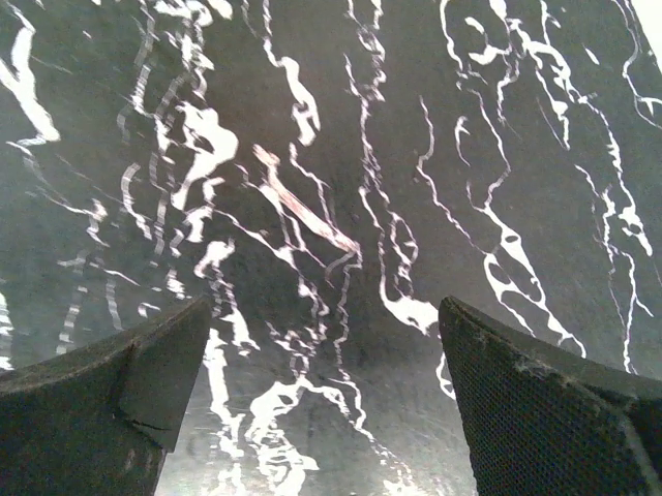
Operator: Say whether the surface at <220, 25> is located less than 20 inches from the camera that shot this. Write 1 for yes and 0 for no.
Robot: 1
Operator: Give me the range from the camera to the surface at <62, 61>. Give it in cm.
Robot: The surface at <62, 61> is at a depth of 22 centimeters.
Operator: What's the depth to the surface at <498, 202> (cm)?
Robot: The surface at <498, 202> is at a depth of 21 centimeters.
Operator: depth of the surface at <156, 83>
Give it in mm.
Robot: The camera sees the surface at <156, 83> at a depth of 220 millimeters.
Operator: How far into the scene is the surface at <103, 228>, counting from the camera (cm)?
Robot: In camera coordinates, the surface at <103, 228> has a depth of 20 centimeters.
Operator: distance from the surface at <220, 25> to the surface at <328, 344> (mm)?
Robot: Measured in 3D, the distance from the surface at <220, 25> to the surface at <328, 344> is 187 millimeters.
